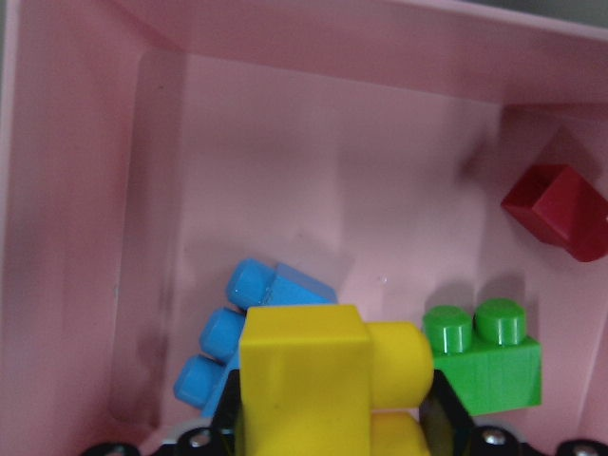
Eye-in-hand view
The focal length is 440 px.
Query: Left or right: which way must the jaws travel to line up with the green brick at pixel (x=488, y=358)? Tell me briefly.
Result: Right, I think.
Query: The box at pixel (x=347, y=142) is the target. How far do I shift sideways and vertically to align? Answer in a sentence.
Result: The move is 0.4 inches to the right and 3.8 inches up.
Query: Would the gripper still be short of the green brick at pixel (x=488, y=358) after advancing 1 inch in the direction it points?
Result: Yes
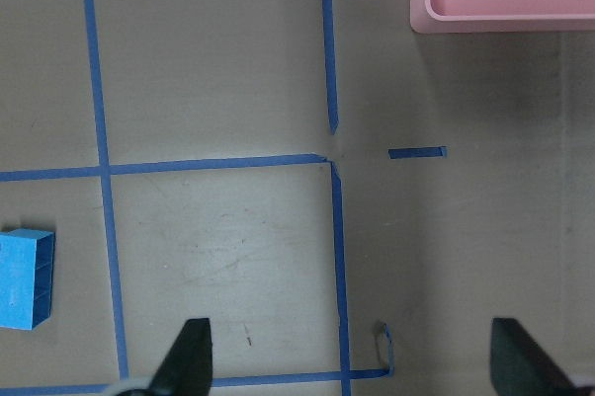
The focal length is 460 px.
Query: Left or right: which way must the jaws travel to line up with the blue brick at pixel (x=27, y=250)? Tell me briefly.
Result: Left, I think.
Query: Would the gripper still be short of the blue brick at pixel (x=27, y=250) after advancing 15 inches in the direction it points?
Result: No
